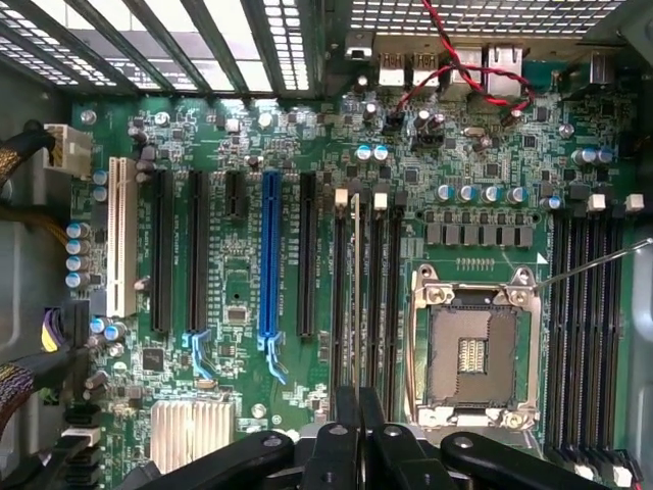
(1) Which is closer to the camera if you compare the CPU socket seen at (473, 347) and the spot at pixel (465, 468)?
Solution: The spot at pixel (465, 468)
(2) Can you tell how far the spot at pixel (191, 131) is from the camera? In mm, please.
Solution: 229 millimetres
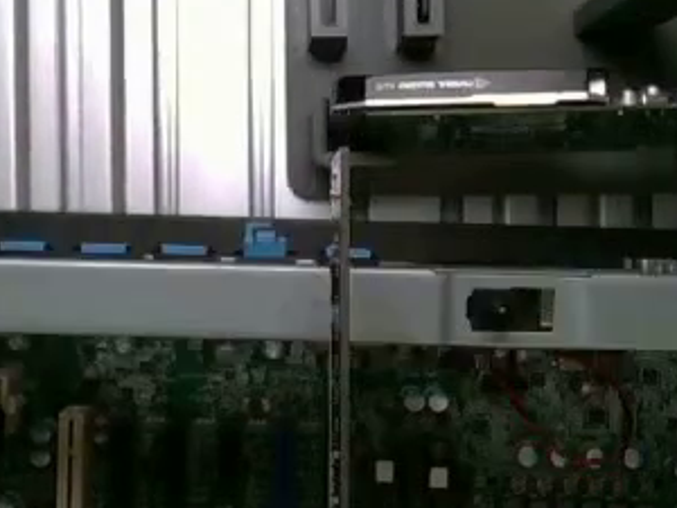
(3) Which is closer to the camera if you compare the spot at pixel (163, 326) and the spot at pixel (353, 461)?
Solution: The spot at pixel (163, 326)
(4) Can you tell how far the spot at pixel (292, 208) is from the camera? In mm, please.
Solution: 367 millimetres
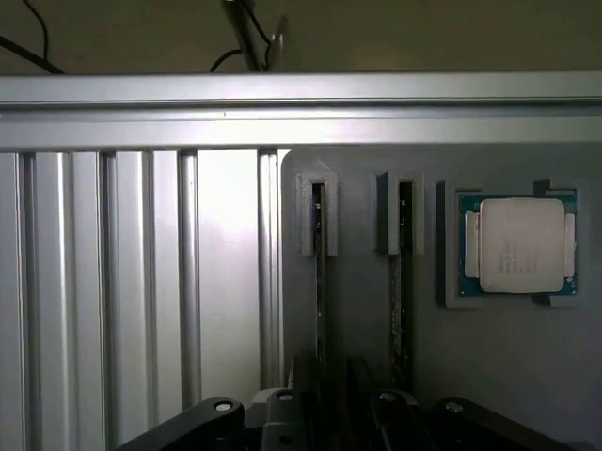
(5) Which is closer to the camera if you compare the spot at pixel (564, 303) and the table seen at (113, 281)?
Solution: The spot at pixel (564, 303)
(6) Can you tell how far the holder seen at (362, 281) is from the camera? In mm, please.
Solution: 173 millimetres
